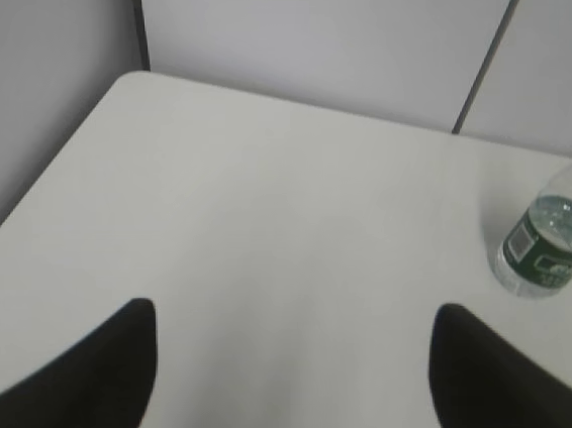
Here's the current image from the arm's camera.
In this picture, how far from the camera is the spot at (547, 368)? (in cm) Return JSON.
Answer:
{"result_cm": 40.2}
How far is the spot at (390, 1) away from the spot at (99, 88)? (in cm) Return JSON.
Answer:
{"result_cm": 36.7}
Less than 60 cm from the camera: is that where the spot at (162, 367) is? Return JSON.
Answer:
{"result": true}
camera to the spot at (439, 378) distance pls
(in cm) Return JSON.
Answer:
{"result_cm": 11.6}
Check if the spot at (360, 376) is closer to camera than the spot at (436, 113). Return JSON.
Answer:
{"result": true}
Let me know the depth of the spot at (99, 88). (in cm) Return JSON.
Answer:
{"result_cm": 62.3}
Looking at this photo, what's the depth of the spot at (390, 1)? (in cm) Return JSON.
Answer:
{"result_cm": 49.2}
